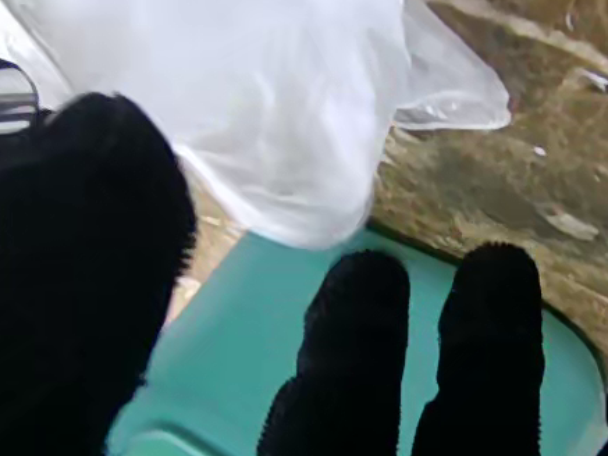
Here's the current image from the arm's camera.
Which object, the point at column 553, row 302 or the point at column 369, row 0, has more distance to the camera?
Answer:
The point at column 553, row 302.
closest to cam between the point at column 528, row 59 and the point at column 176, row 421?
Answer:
The point at column 528, row 59.
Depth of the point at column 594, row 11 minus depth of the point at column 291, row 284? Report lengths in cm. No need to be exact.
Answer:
-14 centimeters.
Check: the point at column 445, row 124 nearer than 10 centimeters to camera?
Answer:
No.
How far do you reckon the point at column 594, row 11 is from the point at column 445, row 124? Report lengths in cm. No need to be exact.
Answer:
6 centimeters.
